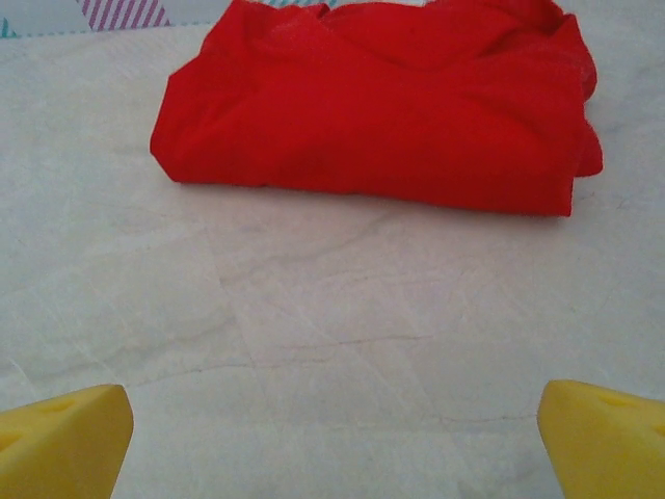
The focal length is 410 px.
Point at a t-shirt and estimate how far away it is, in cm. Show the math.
Location: (374, 104)
Endpoints: (160, 108), (584, 108)
Apparent size = 584 - 160 = 424 px
Actual size ~ 21.2 cm
Distance = focal length * actual size / apparent size = 410 * 21.2 / 424 = 20.5 cm
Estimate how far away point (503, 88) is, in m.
0.185
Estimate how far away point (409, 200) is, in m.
0.216
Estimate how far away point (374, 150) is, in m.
0.194
